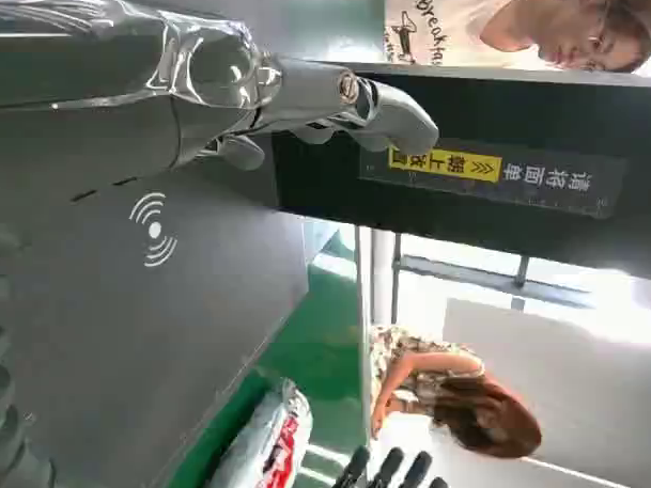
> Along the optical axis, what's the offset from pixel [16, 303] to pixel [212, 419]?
Roughly 0.207 metres.
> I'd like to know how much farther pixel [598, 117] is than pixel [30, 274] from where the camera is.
Roughly 0.068 metres.
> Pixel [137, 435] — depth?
Roughly 0.341 metres.
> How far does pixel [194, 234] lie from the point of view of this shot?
Roughly 0.370 metres.
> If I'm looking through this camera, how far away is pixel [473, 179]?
Roughly 0.372 metres.
